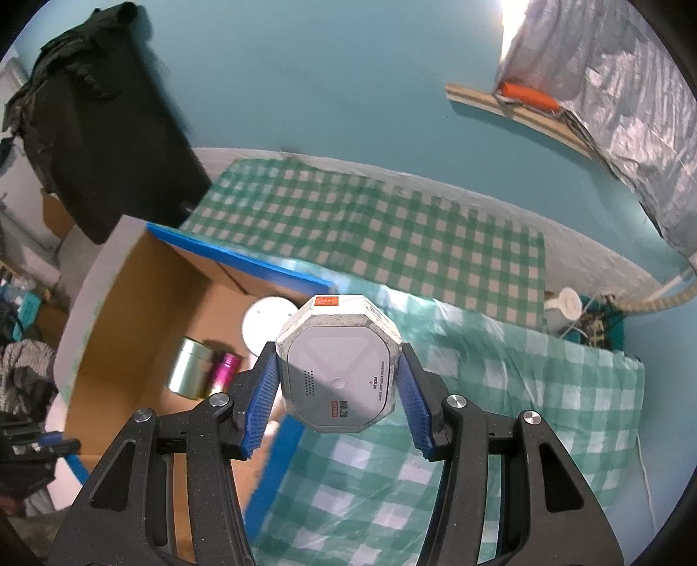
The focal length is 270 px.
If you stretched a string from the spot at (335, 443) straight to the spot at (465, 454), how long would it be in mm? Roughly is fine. 219
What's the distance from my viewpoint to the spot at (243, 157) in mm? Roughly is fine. 941
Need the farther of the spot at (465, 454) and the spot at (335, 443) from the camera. spot at (335, 443)
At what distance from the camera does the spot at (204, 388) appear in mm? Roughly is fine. 250
